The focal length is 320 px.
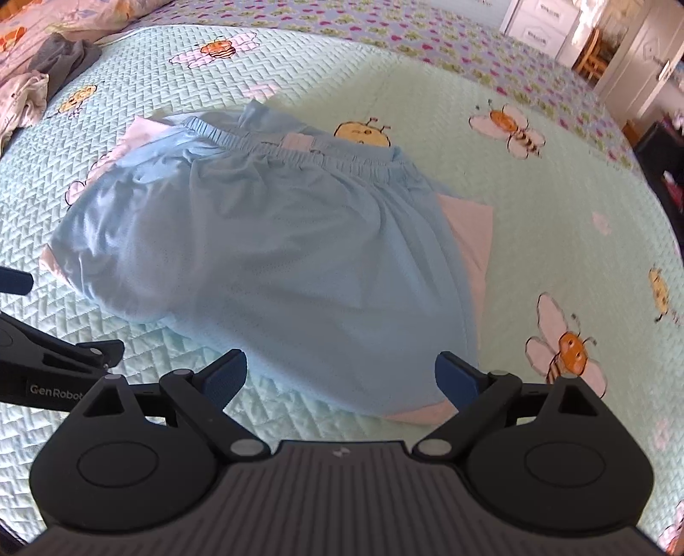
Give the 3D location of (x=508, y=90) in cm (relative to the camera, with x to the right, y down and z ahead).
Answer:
(35.1, -40.4, 52.7)

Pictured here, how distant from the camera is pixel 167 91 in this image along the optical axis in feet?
1.228

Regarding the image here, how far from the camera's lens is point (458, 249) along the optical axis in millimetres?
292

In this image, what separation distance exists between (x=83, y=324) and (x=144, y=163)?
19.2 centimetres

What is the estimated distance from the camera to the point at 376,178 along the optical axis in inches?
12.49

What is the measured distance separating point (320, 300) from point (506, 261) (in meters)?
0.197

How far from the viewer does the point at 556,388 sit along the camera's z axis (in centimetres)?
7.2

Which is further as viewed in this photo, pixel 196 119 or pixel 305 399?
pixel 196 119

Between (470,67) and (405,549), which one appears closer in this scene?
(405,549)

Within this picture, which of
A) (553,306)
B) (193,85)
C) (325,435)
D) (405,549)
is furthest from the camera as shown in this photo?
(193,85)

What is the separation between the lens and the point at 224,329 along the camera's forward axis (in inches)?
8.76

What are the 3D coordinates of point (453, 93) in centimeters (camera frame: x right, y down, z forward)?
(18.8, -31.7, 45.6)

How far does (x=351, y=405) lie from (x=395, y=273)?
0.117m

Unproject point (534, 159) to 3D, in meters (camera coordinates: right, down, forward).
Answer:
(0.294, -0.185, 0.406)

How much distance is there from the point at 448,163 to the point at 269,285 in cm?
26.3

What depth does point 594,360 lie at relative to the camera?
0.262m

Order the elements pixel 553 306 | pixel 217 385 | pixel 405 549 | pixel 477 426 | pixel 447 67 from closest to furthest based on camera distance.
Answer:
1. pixel 405 549
2. pixel 477 426
3. pixel 217 385
4. pixel 553 306
5. pixel 447 67

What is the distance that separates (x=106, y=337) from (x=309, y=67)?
1.556 feet

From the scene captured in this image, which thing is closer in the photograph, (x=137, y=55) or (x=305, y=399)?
(x=305, y=399)

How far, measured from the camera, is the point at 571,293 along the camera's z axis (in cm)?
29.7

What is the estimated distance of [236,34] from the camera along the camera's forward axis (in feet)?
1.595

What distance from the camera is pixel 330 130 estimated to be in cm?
35.8

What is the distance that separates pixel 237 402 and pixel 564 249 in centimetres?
38.9
